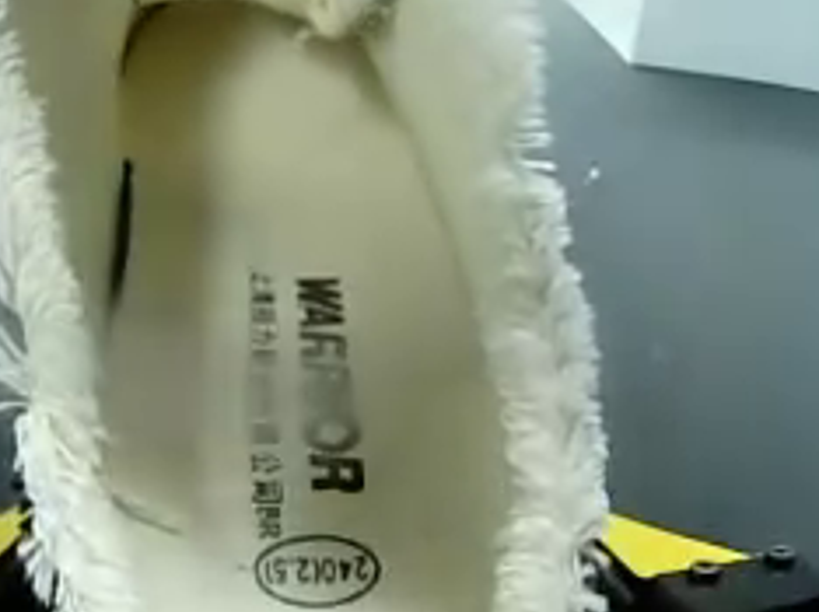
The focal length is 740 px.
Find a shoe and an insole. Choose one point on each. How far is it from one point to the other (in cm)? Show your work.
Shoe: pixel (295, 358), depth ≈ 12.9 cm
Insole: pixel (302, 428), depth ≈ 12.0 cm
Difference in the image plane ≈ 1.1 cm
Depth difference = 12.9 - 12.0 = 0.9 cm
Distance = √(difference in the image plane² + depth difference²) = √(1.1² + 0.9²) = 1.4 cm
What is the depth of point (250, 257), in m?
0.142
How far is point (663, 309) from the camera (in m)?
0.180
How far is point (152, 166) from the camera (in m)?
0.155
